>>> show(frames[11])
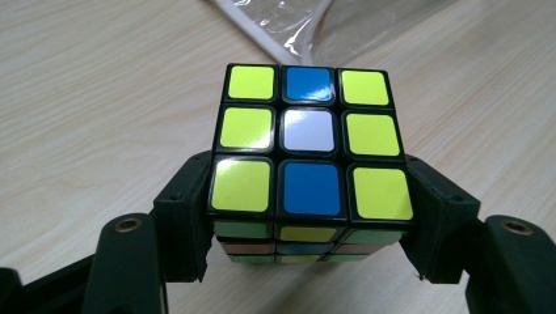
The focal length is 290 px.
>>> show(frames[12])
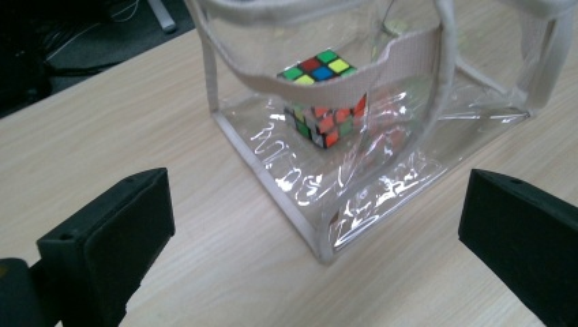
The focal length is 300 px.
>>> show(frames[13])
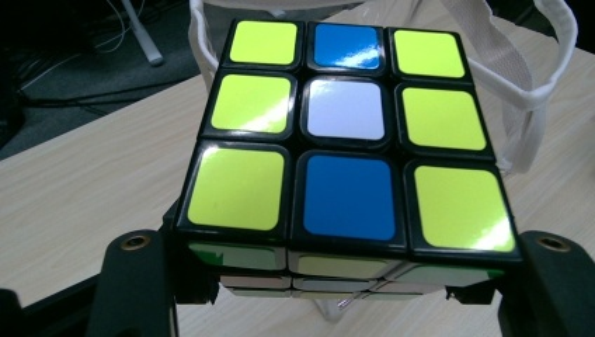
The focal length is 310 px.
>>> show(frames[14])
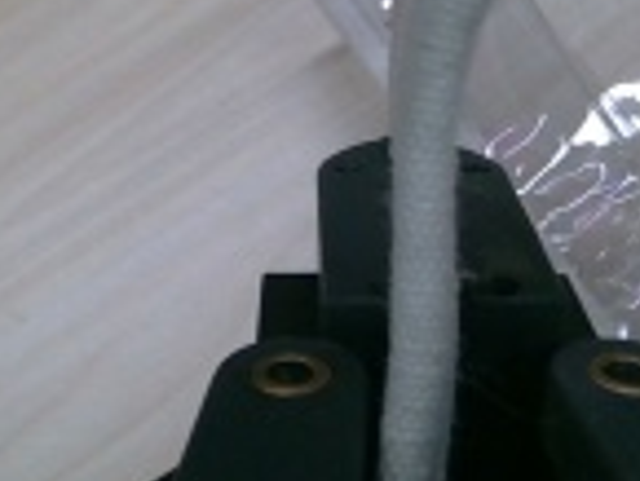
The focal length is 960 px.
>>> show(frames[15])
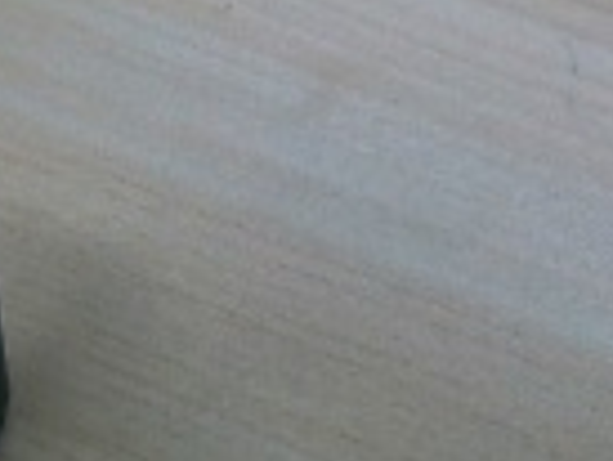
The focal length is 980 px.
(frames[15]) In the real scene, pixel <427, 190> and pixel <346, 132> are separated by 11 mm, point to point.
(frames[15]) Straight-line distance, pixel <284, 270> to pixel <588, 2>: 50 mm.
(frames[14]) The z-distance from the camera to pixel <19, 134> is 279 mm.
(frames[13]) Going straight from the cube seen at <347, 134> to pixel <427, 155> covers 19 mm.
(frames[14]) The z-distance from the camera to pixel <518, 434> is 86 mm.
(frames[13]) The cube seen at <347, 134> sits 75 mm from the camera.
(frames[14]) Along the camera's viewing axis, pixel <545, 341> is 86 mm out.
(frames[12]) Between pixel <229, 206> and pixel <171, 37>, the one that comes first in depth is pixel <229, 206>.
